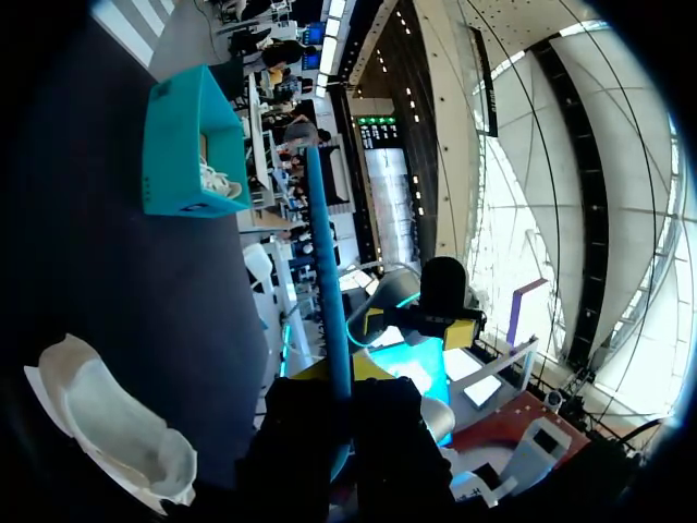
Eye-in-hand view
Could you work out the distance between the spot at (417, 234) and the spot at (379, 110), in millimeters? 4531 mm.
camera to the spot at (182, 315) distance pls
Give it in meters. 0.39 m.
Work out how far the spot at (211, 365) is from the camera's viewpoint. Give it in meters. 0.46 m.
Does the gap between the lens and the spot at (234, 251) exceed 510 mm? Yes.
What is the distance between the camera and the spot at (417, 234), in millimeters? 7073 mm.
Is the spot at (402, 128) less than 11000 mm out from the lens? Yes.
